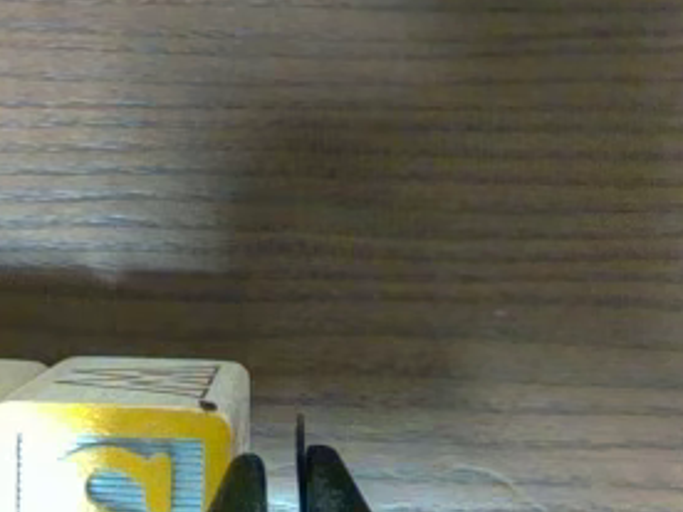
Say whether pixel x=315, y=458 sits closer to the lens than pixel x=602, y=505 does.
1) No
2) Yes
2
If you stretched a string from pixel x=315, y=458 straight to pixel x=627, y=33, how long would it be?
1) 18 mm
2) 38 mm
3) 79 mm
3
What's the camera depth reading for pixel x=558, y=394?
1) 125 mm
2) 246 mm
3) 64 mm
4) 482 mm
1
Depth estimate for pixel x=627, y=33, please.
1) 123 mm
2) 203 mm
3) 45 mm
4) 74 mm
1
